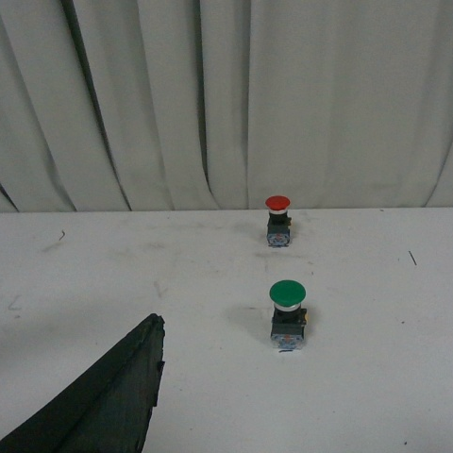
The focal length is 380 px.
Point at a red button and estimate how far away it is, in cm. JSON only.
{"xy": [276, 203], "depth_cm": 58.1}
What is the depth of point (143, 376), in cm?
8.6
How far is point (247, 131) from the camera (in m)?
0.620
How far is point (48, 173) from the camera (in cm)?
68.0
